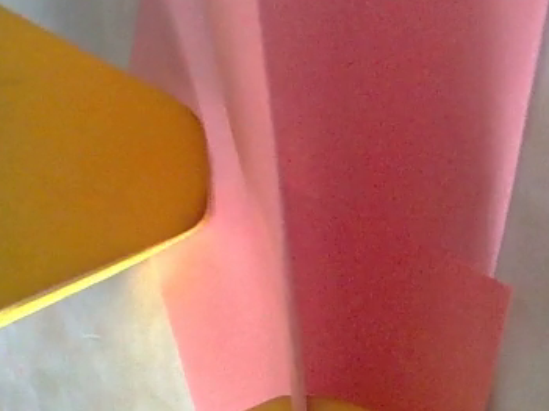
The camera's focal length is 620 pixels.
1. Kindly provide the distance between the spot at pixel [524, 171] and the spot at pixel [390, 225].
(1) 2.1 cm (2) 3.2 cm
1
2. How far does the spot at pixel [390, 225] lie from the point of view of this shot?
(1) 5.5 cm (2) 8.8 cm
2
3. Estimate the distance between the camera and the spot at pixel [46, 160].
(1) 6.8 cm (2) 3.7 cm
1
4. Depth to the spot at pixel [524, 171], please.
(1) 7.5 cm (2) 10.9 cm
1
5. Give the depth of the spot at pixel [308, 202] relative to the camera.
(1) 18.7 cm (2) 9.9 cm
2
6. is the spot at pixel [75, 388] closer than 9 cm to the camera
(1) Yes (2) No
2
